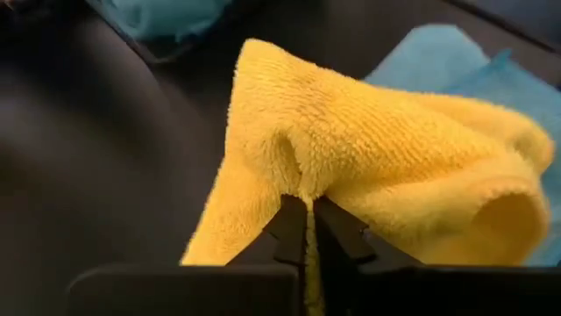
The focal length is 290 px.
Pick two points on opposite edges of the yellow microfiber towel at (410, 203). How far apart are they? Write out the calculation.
Physical span ≈ 12.2 cm
Opposite edges: (225, 153), (540, 239)
Span in pixels = √((540 - 225)² + (239 - 153)²) = 327 px
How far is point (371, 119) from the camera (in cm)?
9.3
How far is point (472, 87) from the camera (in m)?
0.15
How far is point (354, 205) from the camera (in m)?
0.10
